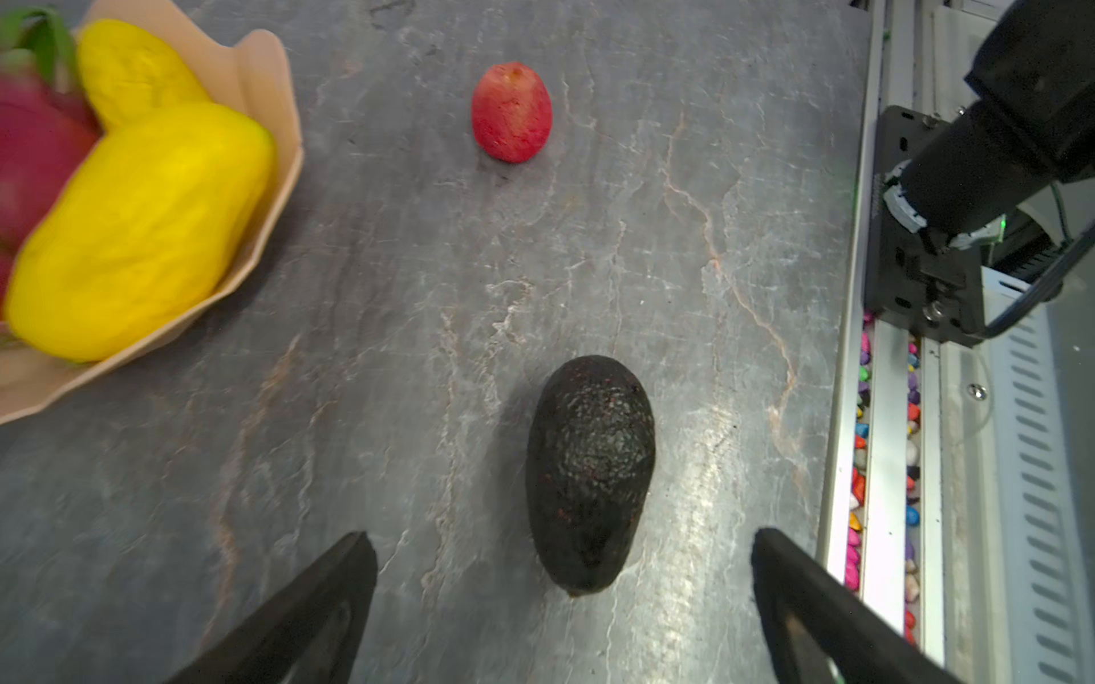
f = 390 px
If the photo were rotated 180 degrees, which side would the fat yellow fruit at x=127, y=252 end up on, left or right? right
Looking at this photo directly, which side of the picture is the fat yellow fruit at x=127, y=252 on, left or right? left
